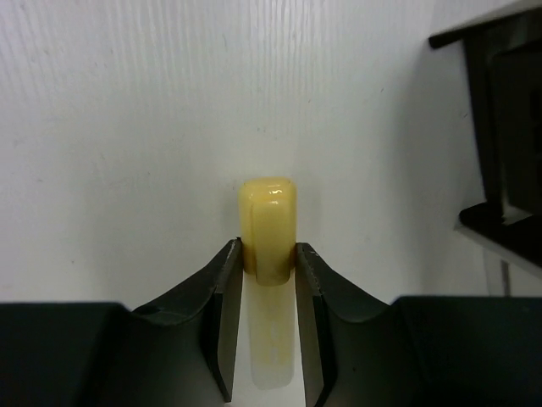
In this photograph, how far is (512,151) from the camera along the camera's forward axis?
0.498 feet

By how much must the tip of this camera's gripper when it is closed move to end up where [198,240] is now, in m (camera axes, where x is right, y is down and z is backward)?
(-0.036, -0.001, -0.026)

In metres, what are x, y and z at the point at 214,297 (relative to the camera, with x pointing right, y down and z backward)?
(-0.013, 0.024, -0.084)

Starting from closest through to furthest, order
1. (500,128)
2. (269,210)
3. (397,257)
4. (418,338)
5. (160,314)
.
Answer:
(418,338) → (160,314) → (269,210) → (500,128) → (397,257)

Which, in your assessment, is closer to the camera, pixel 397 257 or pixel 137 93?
pixel 137 93

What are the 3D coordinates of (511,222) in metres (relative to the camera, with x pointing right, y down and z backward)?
(0.127, 0.011, -0.173)

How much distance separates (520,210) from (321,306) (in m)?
0.148

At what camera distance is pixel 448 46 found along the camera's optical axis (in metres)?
0.162

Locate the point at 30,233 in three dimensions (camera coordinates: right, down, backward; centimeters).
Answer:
(-11.6, 1.5, -16.1)

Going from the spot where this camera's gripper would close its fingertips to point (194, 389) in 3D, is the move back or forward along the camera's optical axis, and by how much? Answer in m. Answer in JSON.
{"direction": "back", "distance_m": 0.085}

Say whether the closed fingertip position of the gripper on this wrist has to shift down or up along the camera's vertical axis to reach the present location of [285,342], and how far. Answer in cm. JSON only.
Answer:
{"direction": "down", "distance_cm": 4.7}

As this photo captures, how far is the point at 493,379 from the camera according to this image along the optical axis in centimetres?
2.9

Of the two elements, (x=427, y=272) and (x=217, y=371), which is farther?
(x=427, y=272)

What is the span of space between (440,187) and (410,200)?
1.9 cm

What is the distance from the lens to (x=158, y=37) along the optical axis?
14.3cm

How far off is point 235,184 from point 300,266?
6.6cm

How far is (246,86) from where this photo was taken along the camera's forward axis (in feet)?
0.507

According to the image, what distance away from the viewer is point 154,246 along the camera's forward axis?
0.172 metres

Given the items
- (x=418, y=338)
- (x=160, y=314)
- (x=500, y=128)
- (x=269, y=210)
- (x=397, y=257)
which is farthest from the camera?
(x=397, y=257)

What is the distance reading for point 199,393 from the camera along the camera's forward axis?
0.068m

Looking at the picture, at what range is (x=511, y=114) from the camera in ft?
0.475

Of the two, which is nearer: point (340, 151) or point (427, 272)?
point (340, 151)

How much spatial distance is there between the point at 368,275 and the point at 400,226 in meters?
0.035

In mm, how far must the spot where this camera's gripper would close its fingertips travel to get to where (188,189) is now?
51

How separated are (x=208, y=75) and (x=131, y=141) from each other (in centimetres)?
4.7

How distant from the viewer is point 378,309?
7.2 centimetres

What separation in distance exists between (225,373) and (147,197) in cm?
10.0
